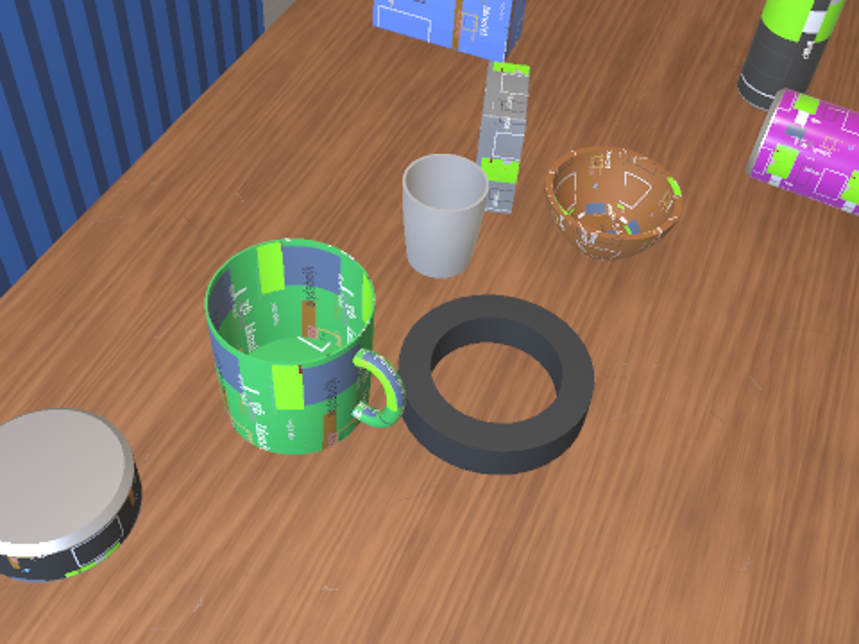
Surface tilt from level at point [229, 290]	90 deg
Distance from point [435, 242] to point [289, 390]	157 mm
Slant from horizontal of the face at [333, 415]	88 deg
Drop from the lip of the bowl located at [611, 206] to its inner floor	39 mm
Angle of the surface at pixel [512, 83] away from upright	90 deg
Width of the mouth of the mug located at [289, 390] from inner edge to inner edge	84 mm
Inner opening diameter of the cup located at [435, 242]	49 mm
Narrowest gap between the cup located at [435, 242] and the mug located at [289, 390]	74 mm
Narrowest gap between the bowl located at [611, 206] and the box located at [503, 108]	19 mm
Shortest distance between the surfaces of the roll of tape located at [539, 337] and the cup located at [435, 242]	35 mm
